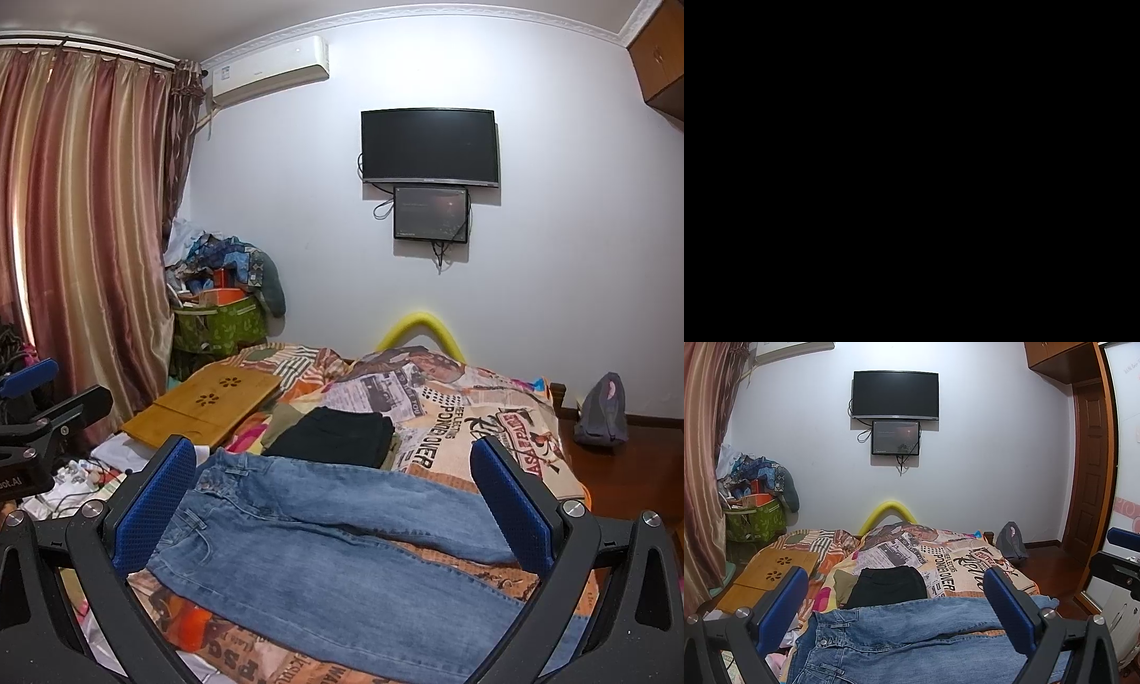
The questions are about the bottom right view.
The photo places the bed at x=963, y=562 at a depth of eight hundred forty-eight millimetres.
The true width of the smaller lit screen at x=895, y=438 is three hundred eighty-nine millimetres.
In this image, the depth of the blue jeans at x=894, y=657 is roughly three hundred seventy-one millimetres.
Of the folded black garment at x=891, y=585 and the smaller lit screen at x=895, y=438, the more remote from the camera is the smaller lit screen.
